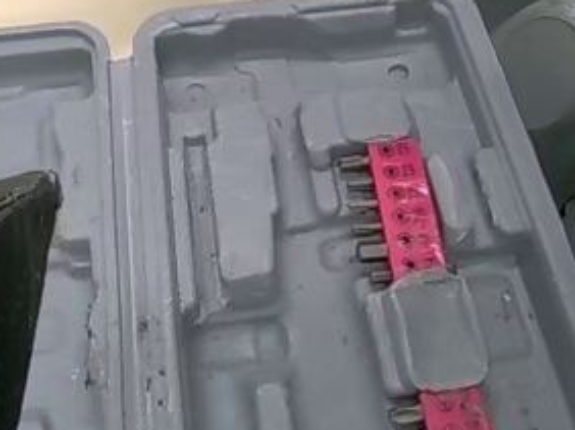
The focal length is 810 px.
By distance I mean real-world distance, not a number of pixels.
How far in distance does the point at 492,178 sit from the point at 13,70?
16.2 cm

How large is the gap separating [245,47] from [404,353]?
0.390 ft

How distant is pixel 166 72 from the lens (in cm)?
26.8

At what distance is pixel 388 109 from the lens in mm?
256

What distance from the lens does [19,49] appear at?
26.6 centimetres

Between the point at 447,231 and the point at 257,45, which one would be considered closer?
the point at 447,231

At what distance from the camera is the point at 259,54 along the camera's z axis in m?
0.277

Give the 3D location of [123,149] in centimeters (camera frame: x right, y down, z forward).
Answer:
(-5.1, -2.0, 24.9)

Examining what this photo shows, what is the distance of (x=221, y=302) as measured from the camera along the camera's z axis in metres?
0.232

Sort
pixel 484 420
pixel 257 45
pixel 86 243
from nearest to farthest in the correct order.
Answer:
pixel 484 420 < pixel 86 243 < pixel 257 45

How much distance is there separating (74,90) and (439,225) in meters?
0.129

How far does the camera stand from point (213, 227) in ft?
0.780

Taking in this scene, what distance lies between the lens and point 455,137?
262 mm

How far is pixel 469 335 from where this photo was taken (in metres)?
0.221

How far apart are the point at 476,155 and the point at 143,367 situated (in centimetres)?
12.1

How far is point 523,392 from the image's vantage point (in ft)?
0.747

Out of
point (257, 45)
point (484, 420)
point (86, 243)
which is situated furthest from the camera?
point (257, 45)

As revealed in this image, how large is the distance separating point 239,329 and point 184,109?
76 millimetres

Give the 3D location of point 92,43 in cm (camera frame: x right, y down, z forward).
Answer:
(-6.6, -5.8, 26.5)

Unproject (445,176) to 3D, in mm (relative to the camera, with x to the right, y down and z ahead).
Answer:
(48, -12, 246)

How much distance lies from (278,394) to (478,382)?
5.2 centimetres

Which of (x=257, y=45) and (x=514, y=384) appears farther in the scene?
(x=257, y=45)
